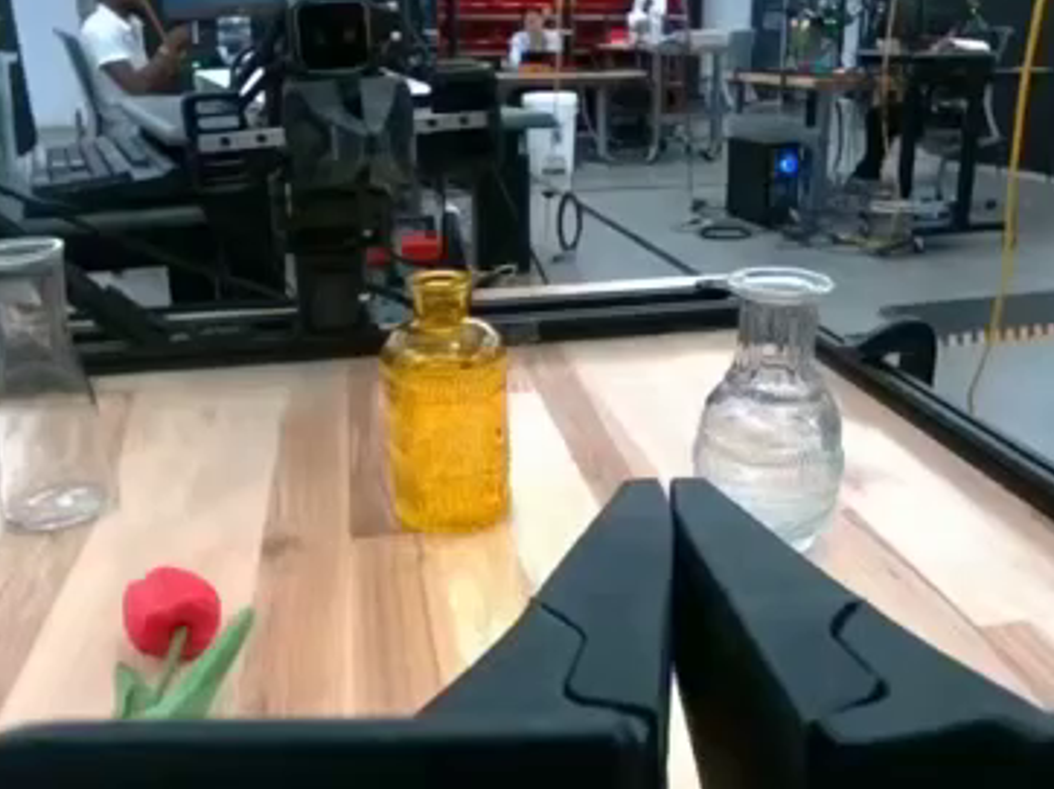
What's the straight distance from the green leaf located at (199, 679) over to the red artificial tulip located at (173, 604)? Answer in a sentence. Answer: The green leaf located at (199, 679) and the red artificial tulip located at (173, 604) sit about 49 mm from each other.
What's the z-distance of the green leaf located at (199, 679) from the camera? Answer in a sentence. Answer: The estimated depth of the green leaf located at (199, 679) from the camera is 345 mm.
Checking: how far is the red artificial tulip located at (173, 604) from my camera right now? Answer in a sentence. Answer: The distance between the camera and the red artificial tulip located at (173, 604) comes out to 382 mm.
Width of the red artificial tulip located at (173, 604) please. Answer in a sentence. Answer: The real width of the red artificial tulip located at (173, 604) is roughly 36 mm.
